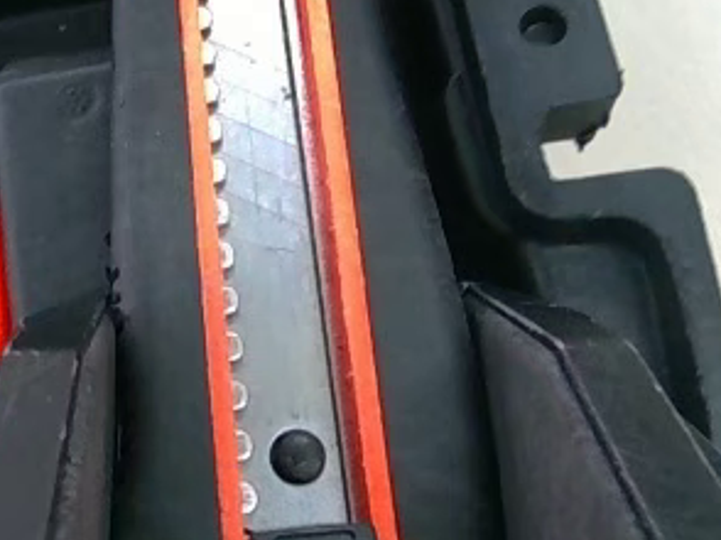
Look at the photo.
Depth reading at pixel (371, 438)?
~8.6 cm
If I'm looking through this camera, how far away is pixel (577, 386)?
~7.4 cm
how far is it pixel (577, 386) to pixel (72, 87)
~6.9 cm
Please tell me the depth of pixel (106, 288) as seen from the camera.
~10.5 cm
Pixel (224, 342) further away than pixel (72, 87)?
Nope
